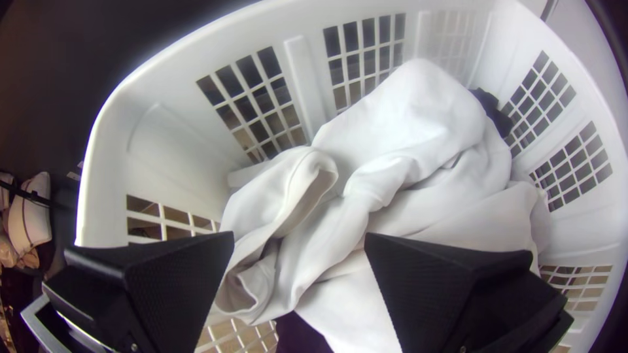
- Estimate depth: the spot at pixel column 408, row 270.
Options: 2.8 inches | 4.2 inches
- 2.8 inches
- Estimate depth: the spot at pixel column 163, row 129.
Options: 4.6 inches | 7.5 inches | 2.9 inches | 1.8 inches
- 7.5 inches
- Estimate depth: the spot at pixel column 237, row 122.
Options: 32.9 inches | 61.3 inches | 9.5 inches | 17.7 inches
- 9.5 inches
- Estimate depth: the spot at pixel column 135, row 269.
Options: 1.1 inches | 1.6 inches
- 1.6 inches
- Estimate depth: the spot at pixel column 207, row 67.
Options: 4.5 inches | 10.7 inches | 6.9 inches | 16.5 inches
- 6.9 inches
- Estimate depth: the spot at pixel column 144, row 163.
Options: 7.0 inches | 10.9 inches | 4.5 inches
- 7.0 inches
